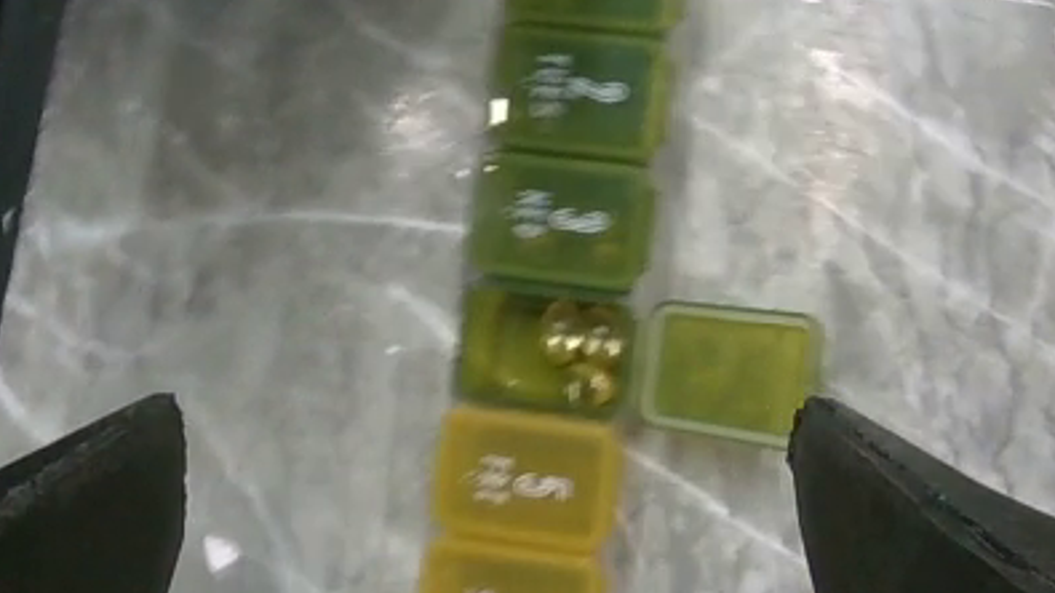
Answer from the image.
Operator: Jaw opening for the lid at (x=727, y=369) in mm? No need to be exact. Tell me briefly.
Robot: Something like 27 mm.
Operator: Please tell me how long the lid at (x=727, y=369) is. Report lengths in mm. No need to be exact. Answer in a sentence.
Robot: I'd guess 39 mm.
